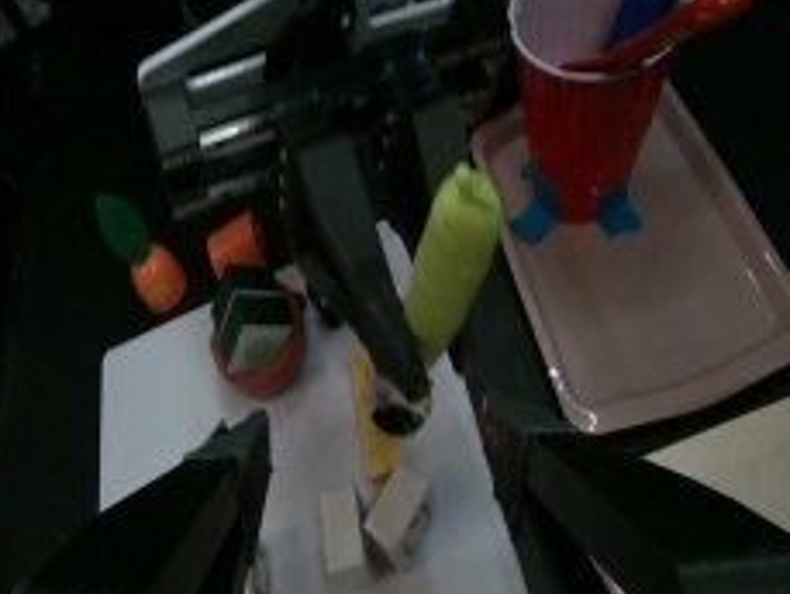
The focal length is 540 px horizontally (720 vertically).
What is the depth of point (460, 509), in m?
0.328
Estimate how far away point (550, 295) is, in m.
0.363
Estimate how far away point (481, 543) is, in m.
0.316
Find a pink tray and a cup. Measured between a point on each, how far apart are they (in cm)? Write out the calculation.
Pink tray: pixel (684, 312), depth ≈ 33.7 cm
Cup: pixel (584, 132), depth ≈ 31.3 cm
Gap across the image ≈ 10.6 cm
Depth gap = 33.7 - 31.3 = 2.4 cm
Straight-line distance = √(gap across the image² + depth gap²) = √(10.6² + 2.4²) = 10.9 cm
